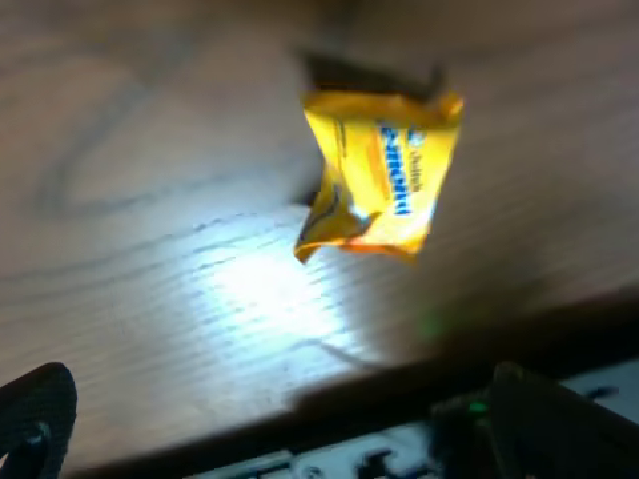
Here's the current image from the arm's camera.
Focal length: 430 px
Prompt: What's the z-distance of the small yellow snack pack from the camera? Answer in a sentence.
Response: From where the picture was taken, the small yellow snack pack is about 6 inches away.

